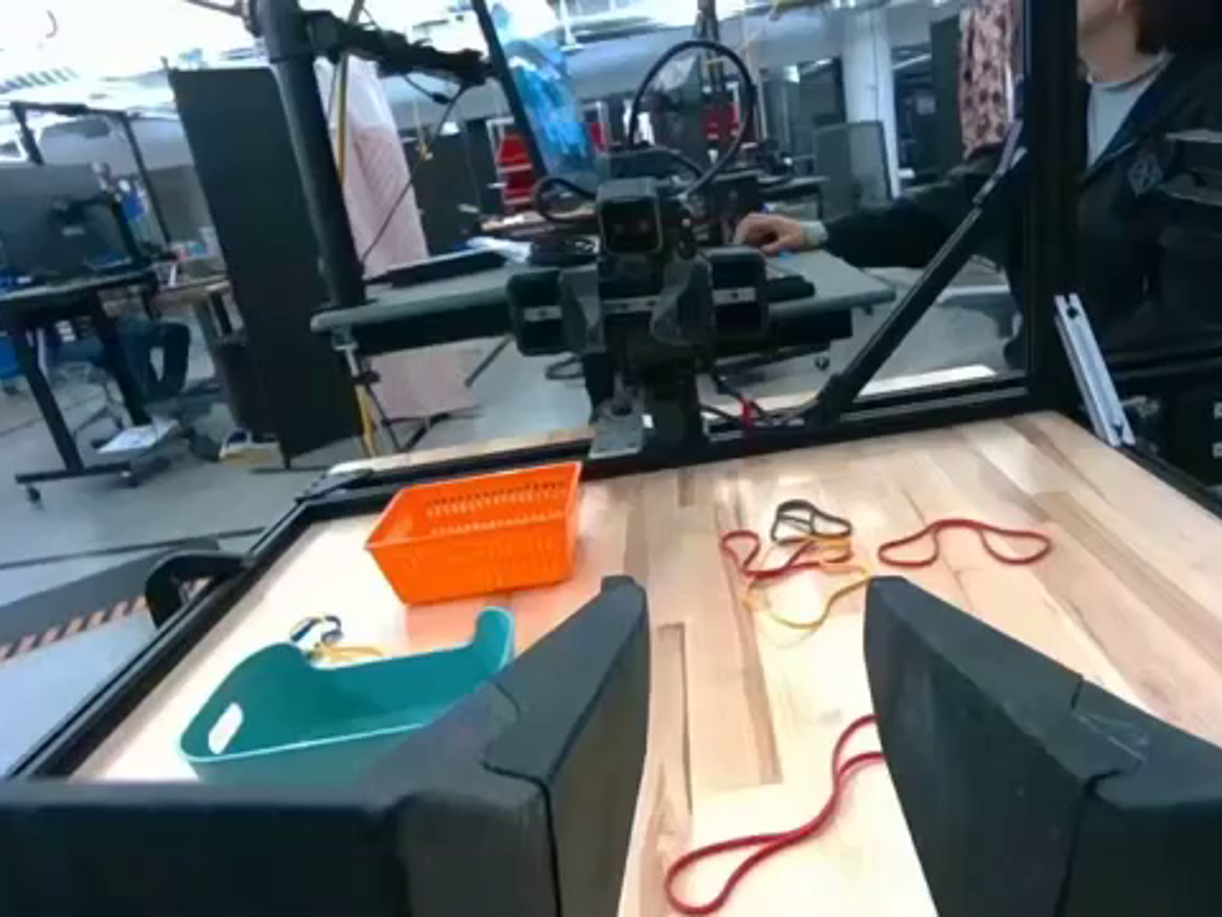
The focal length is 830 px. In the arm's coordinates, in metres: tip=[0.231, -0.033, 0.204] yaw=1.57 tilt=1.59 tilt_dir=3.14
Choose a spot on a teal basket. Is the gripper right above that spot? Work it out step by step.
Teal basket: pixel (296, 711)
Where the gripper would land: below the picture
Error right in the picture ≈ -0.256 m
Error up in the picture ≈ 0.293 m
Picture right, in the arm's axes = (cos(yaw), sin(yaw)) = (cos(1.57), sin(1.57)) = (0.001, 1.000)
Picture up, in the arm's axes = (-sin(yaw), cos(yaw)) = (-1.000, 0.001)
Move = error right × picture right + error up × picture up = -0.256 × (0.001, 1.000) + 0.293 × (-1.000, 0.001) = (-0.293, -0.256) m
New position = tip + move = (0.231, -0.033) + (-0.293, -0.256) = (-0.062, -0.289) m
Length of the move = √((-0.293)² + (-0.256)²) = 0.389 m
Lined up (within 0.02 m)? 0.389 ≥ 0.02, so no
